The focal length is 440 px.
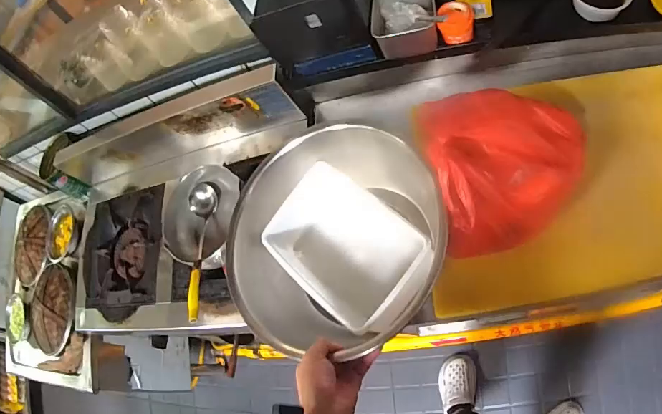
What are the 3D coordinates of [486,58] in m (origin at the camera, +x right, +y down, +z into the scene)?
(0.300, -0.299, 0.803)

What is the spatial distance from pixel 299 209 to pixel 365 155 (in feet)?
0.456

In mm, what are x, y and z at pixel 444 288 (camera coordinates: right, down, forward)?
(174, 128, 664)

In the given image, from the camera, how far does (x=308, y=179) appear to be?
0.711m

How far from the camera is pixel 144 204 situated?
105.1 cm

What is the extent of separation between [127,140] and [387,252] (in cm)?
70.4

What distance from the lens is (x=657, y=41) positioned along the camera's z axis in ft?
2.121

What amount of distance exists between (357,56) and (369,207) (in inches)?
9.86

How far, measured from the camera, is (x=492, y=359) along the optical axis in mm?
1271

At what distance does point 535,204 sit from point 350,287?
0.319 metres

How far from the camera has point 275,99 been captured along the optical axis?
861 mm

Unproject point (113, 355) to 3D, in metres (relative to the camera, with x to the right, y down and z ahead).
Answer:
(-0.645, 0.416, 1.108)

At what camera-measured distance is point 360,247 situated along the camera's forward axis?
27.91 inches

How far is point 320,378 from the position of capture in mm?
515

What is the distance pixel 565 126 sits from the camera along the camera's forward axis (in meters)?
0.573

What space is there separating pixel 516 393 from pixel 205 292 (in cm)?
99.2

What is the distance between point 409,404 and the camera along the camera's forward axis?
134.3cm

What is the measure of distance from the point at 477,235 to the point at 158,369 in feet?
3.639
